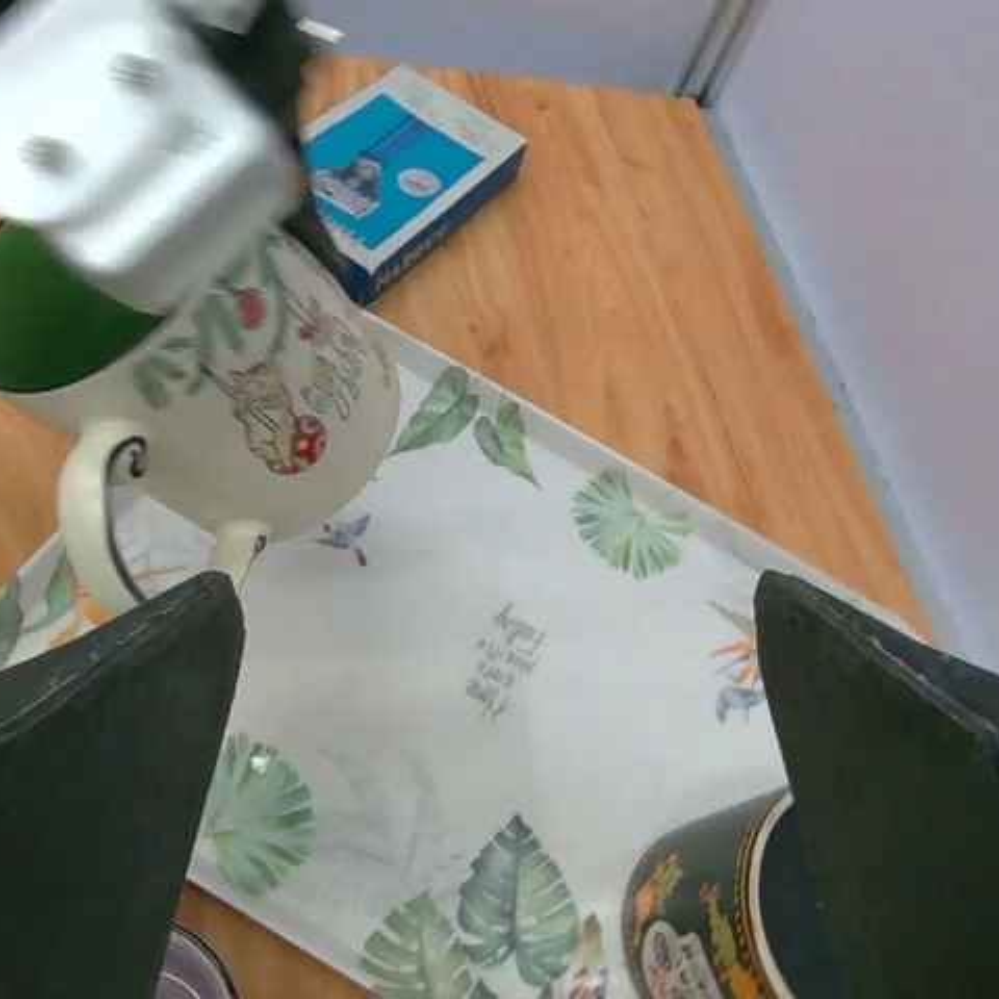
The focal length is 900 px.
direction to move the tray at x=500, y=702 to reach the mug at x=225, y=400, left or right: left
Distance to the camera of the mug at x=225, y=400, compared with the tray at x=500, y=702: closer.
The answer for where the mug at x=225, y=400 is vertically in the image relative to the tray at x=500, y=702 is up.
